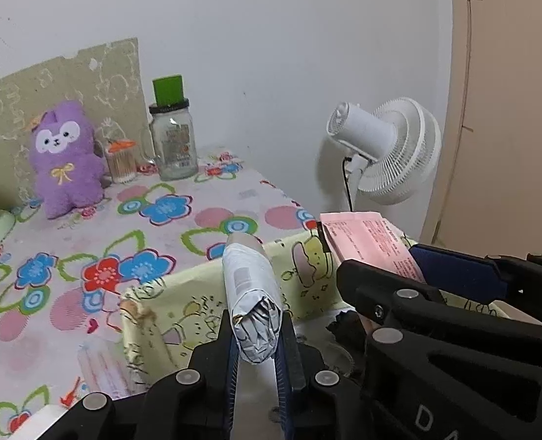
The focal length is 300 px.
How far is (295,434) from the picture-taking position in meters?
0.06

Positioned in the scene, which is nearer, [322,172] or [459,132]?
[322,172]

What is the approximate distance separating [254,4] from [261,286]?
2.280 ft

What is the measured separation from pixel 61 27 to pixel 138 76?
8.32 inches

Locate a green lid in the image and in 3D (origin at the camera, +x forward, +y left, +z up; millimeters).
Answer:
[168, 90], at (459, 169, 222)

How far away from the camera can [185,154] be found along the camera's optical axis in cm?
51.4

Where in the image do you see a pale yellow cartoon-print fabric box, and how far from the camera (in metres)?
[161, 316], 0.174 metres

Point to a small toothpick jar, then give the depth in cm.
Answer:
[122, 161], 52.3 cm

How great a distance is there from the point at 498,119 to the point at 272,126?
0.80 metres

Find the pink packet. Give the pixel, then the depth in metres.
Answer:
(357, 240), 0.144 metres

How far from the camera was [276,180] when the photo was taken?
0.82m

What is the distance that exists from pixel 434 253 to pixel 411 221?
4.026ft

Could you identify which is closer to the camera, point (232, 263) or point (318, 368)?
point (318, 368)

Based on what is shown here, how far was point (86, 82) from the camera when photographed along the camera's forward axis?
0.48m

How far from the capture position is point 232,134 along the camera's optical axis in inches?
27.55

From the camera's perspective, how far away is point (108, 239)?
0.38m

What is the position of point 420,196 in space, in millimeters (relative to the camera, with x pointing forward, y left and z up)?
(1170, -633, 107)

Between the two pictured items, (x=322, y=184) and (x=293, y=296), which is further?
(x=322, y=184)

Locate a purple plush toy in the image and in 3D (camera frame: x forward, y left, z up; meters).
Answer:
(68, 159), at (0.431, 0.347, 0.112)

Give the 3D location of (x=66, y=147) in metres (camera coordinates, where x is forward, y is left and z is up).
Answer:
(0.431, 0.354, 0.134)

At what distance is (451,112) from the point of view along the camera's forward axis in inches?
37.90

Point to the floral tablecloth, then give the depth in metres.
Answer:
[53,281], 0.302 metres

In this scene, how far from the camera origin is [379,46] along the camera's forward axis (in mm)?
766
